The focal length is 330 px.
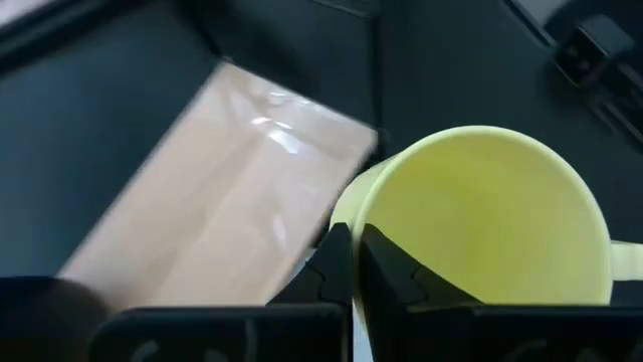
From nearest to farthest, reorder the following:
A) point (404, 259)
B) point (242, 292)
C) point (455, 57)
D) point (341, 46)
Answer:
point (404, 259)
point (242, 292)
point (455, 57)
point (341, 46)

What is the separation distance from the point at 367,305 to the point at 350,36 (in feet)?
1.245

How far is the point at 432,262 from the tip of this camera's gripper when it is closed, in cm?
6.8

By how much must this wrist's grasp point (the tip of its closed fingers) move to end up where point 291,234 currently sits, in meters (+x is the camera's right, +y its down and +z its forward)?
(-0.038, 0.025, 0.177)

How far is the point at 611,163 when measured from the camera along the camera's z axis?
28.9cm

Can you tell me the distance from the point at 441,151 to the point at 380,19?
33.3cm

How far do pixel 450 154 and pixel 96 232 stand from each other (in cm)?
35.0

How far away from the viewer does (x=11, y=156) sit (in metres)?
0.457

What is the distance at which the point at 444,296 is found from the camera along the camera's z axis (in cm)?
6.1

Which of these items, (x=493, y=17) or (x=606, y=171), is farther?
(x=493, y=17)

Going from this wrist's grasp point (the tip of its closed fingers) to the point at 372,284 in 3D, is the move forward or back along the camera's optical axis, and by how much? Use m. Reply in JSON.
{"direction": "back", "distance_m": 0.030}

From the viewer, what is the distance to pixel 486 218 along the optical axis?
0.146 meters

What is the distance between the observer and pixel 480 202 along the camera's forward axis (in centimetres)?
14.4

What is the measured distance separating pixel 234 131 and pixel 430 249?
24.4 cm

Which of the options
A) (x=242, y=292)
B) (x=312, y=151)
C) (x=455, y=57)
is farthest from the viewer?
(x=455, y=57)

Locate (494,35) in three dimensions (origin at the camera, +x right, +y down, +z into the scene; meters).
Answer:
(0.189, -0.165, 0.357)

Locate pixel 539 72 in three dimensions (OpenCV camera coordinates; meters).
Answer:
(0.221, -0.115, 0.332)

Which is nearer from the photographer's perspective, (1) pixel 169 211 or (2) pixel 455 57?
(1) pixel 169 211

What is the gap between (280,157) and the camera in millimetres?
314

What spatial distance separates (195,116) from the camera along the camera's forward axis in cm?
35.4

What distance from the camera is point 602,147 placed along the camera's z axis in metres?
0.295

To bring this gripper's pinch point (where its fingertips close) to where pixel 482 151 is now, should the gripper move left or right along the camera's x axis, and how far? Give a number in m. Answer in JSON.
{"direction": "right", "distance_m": 0.048}

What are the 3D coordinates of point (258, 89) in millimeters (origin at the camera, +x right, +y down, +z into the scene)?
(-69, -100, 345)

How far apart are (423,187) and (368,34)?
304mm

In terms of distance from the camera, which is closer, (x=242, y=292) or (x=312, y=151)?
(x=242, y=292)

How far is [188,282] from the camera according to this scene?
0.291 metres

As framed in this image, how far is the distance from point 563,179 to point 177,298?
0.969ft
